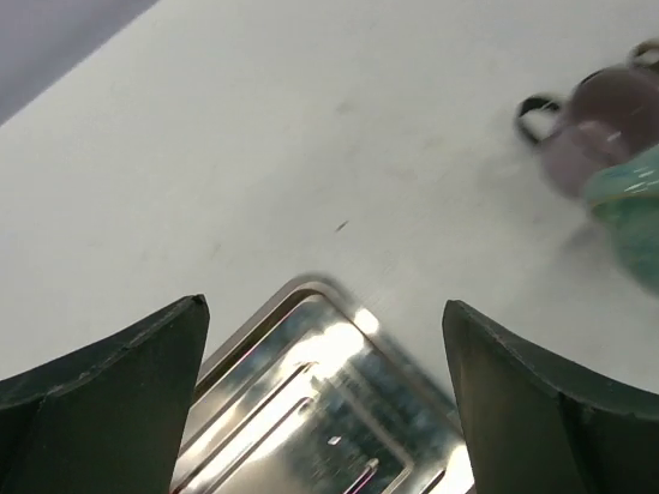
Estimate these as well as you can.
Prompt: Check if the spot at pixel (289, 43) is closer to camera than the spot at pixel (132, 410). True or false?
Response: false

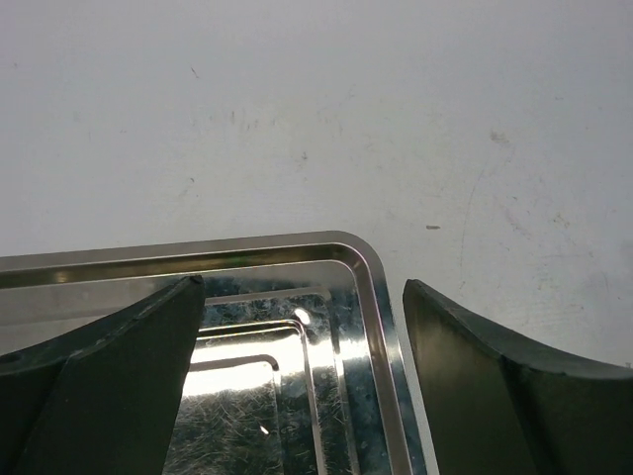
Prompt: Check if the spot at pixel (596, 200) is closer to camera than the spot at pixel (63, 228). True or false?
Response: false

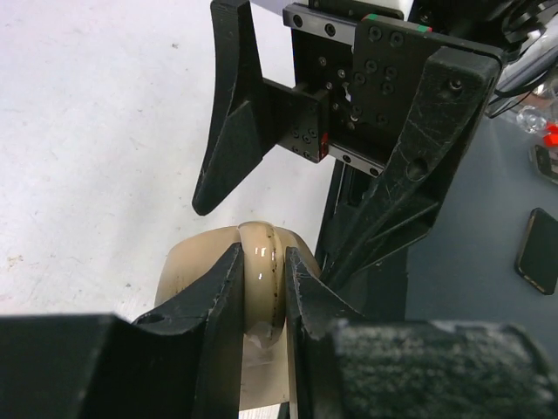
Prompt: Check if the spot at pixel (112, 178) is closer to camera than the spot at pixel (496, 16). True or false?
Response: false

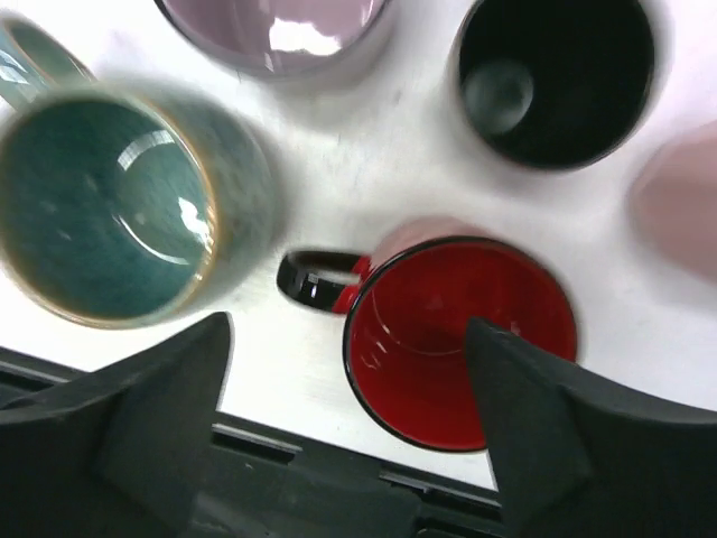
Prompt: Check if the spot at pixel (127, 374) is closer to camera than the spot at pixel (640, 433). True or false?
Response: false

